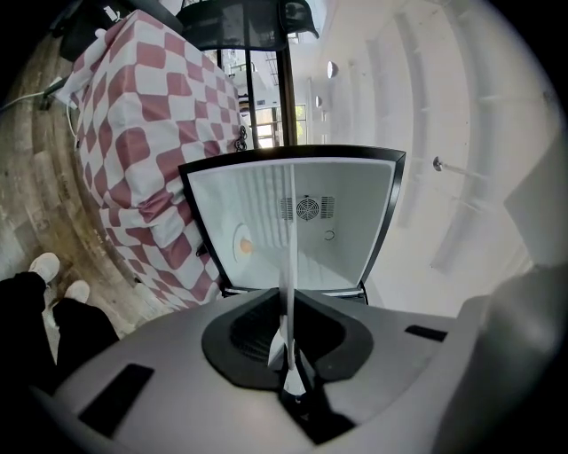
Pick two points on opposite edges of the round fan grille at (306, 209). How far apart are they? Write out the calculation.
Physical span ≈ 7.8 cm
Edges: (299, 217), (315, 201)
Span in pixels = sqrt((315 - 299)^2 + (217 - 201)^2) = 23 px
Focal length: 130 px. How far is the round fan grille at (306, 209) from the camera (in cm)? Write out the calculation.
Distance from the camera = focal length * physical span / span in pixels = 130 * 7.8 / 23 = 44.1 cm
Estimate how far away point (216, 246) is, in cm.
33.3
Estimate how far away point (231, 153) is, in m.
0.211
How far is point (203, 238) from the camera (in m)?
0.320
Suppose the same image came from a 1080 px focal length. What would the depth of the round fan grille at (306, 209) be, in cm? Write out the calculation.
Distance from the camera = focal length * physical span / span in pixels = 1080 * 7.8 / 23 = 366.3 cm
